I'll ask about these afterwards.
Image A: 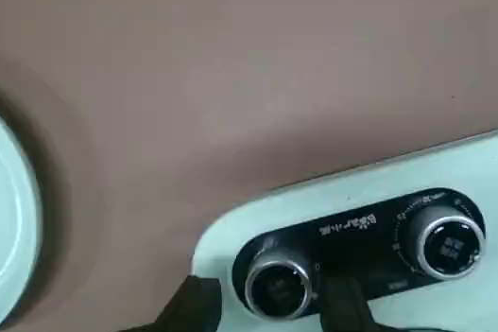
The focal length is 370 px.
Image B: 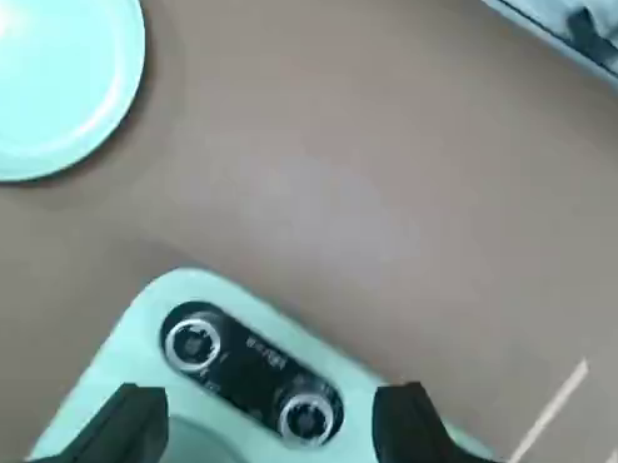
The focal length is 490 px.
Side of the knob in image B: left.
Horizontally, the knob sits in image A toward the right.
